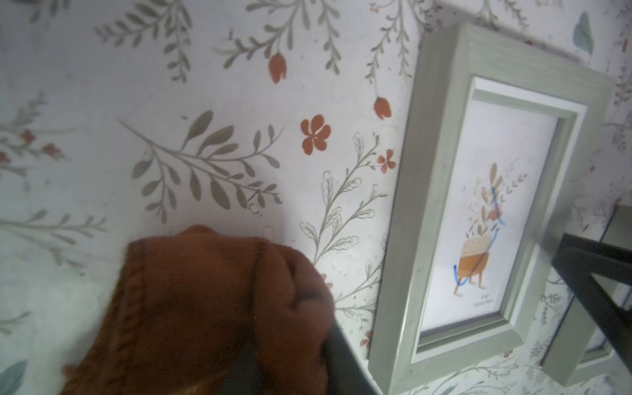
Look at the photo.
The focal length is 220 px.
depth of the spot at x=74, y=274
Tell me briefly. Answer: 7.9 cm or so.
How far is the spot at x=255, y=73 from me, looking through this camera? Answer in a sentence. Answer: It's roughly 8.2 cm from the lens.
How far would I have to move to get from the spot at x=219, y=19 to the spot at x=389, y=216 in a straight line? Tell me briefly. Answer: Close to 10.9 cm.
I need to know: is the spot at x=257, y=104 over 17 cm from the camera? Answer: no
What's the camera's distance to the spot at x=219, y=19? Answer in a sentence. Answer: The depth is 7.5 cm.
How far away does the spot at x=311, y=376 sit from the point where this was shot? Tell me briefly. Answer: Approximately 6.1 cm.
What depth does the camera see the spot at x=380, y=343 at? Answer in a sentence. Answer: I'd estimate 13.3 cm.
Find the depth of the spot at x=389, y=216. Answer in a sentence. Answer: The depth is 11.8 cm.
